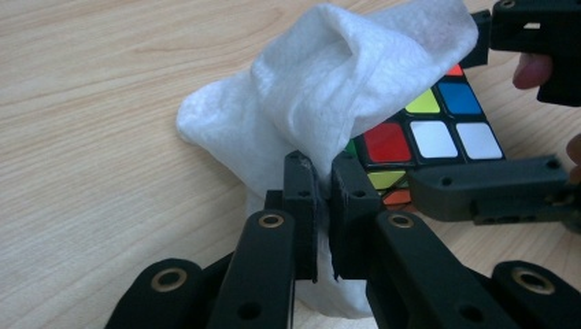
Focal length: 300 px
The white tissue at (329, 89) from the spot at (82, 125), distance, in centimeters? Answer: 12.5 cm.
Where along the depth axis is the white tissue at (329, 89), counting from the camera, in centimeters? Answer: 8.1 cm.
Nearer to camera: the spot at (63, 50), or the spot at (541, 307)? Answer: The spot at (541, 307).
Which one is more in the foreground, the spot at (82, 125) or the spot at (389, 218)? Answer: The spot at (389, 218).
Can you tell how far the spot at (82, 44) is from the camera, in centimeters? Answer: 16.2 cm.
